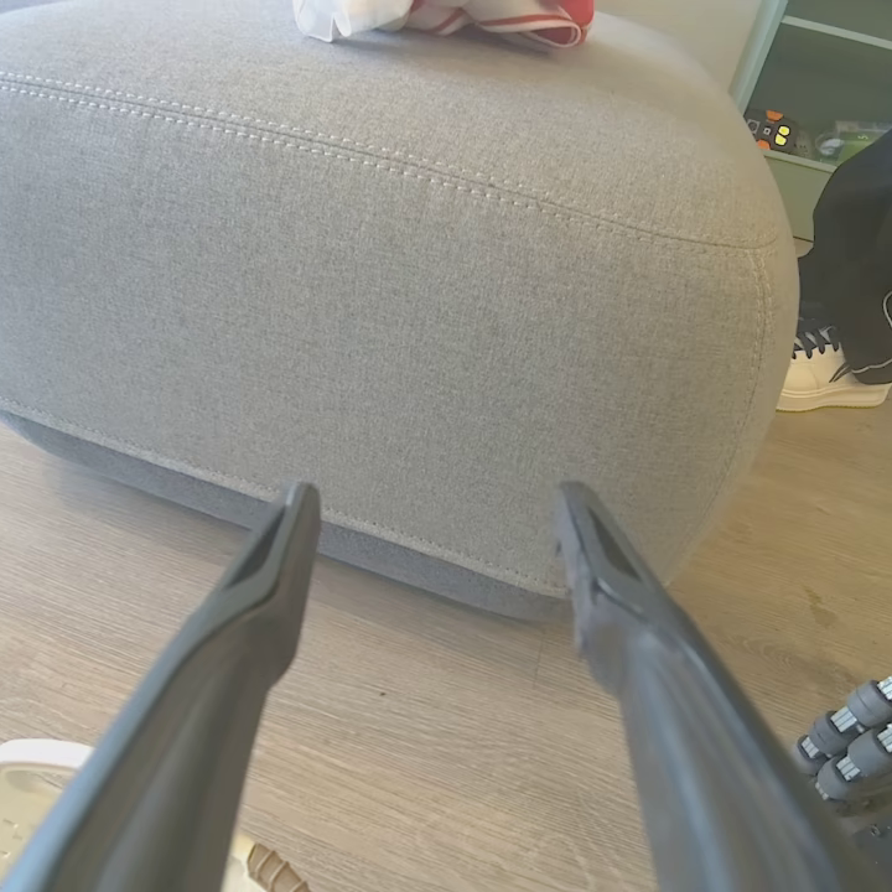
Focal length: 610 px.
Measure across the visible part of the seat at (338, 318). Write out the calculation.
True span ≈ 32.3 cm
Edges: (331, 557), (347, 44)
Span in pixels = √((347 − 331)² + (557 − 44)²) = 513 px
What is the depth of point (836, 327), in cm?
81.5
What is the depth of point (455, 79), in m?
0.318
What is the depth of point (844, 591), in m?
0.594
